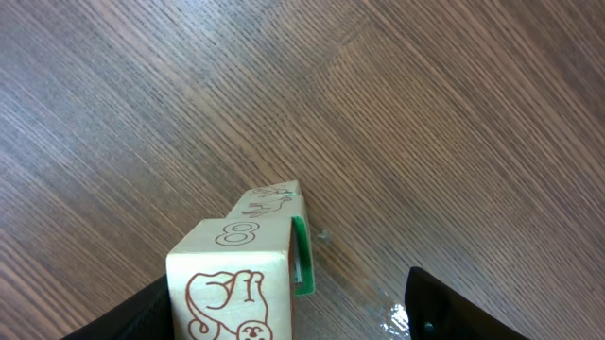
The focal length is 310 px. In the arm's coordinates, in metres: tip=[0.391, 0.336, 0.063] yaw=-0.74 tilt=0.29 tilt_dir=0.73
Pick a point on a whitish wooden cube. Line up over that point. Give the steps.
Whitish wooden cube: at (230, 270)
Where the gripper would land: (299, 281)
Offset right in the image ≈ -0.016 m
Offset up in the image ≈ 0.015 m
Image right, in the arm's axes = (cos(yaw), sin(yaw)) = (cos(-0.74), sin(-0.74)) = (0.738, -0.674)
Image up, in the arm's axes = (-sin(yaw), cos(yaw)) = (0.674, 0.738)
Move = offset right × image right + offset up × image up = -0.016 × (0.738, -0.674) + 0.015 × (0.674, 0.738) = (-0.002, 0.022) m
New position = tip + move = (0.391, 0.336) + (-0.002, 0.022) = (0.389, 0.358) m
Distance to move = √((-0.002)² + 0.022²) = 0.022 m
Lined up before moving (within 0.02 m)? 0.022 ≥ 0.02, so no
